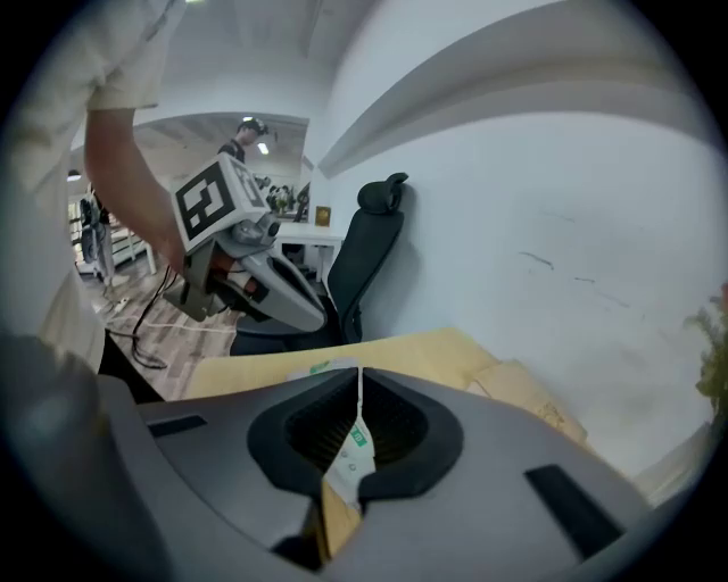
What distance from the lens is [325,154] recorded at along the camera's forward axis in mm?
1371

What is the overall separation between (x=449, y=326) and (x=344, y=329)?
37.9 cm

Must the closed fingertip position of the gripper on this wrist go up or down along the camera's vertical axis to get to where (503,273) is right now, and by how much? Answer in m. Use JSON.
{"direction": "up", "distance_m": 0.087}

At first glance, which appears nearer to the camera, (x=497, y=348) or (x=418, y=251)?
(x=497, y=348)

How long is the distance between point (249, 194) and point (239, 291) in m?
0.090

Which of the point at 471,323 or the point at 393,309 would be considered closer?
the point at 471,323

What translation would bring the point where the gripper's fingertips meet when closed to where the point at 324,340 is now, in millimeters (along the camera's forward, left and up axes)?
(574, 153, -164)

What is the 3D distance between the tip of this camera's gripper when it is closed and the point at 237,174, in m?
0.184

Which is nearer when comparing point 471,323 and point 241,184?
point 241,184

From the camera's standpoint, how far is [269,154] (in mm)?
3980

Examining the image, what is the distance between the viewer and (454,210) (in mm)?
456

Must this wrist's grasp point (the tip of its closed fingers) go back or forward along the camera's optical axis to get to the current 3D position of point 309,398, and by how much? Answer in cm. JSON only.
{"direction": "back", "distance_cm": 3.7}

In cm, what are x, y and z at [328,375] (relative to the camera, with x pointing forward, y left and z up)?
(9.7, 2.2, -5.4)

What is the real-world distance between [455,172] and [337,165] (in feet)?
5.303

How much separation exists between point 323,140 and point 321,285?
5.806ft

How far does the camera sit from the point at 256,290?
142 mm

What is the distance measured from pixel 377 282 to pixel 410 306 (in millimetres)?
286

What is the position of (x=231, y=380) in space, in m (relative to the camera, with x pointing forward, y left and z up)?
(0.220, 0.215, -0.151)

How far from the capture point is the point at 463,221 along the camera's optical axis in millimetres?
432

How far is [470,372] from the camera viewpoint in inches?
12.20

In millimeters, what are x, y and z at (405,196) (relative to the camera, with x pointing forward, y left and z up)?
(660, -175, 384)

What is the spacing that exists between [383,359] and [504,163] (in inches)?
21.33

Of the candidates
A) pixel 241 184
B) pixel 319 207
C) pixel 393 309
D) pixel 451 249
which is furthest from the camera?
pixel 319 207

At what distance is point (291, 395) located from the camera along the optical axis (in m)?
0.070

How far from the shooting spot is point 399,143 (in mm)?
654

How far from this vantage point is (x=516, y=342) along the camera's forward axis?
0.306 meters

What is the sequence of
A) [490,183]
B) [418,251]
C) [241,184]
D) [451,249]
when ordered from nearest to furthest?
1. [241,184]
2. [490,183]
3. [451,249]
4. [418,251]
